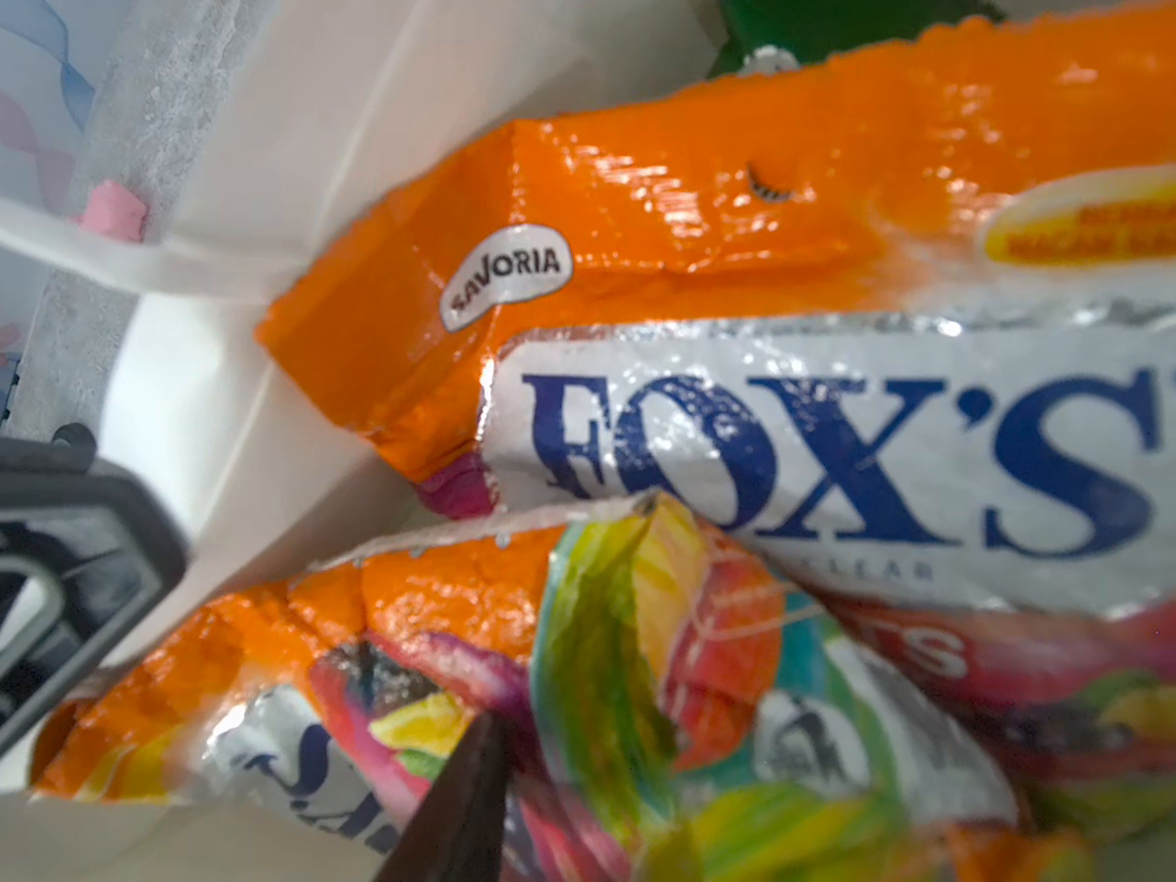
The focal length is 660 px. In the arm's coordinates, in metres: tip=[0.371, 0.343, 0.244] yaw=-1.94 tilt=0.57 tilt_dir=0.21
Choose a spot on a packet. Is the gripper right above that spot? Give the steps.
Packet: pixel (1042, 317)
Spot straight below the gripper: (601, 753)
Gap right in the picture ≈ 0.053 m
Gap up in the picture ≈ 0.056 m
Picture right, in the arm's axes = (cos(yaw), sin(yaw)) = (cos(-1.94), sin(-1.94)) = (-0.361, -0.933)
Picture up, in the arm's axes = (-sin(yaw), cos(yaw)) = (0.933, -0.361)
Move = gap right × picture right + gap up × picture up = 0.053 × (-0.361, -0.933) + 0.056 × (0.933, -0.361) = (0.033, -0.070) m
Goal = tip + move = (0.371, 0.343) + (0.033, -0.070) = (0.404, 0.273) m
Length of the move = √(0.033² + (-0.070)²) = 0.077 m
Lined up (within 0.02 m)? 0.077 ≥ 0.02, so no
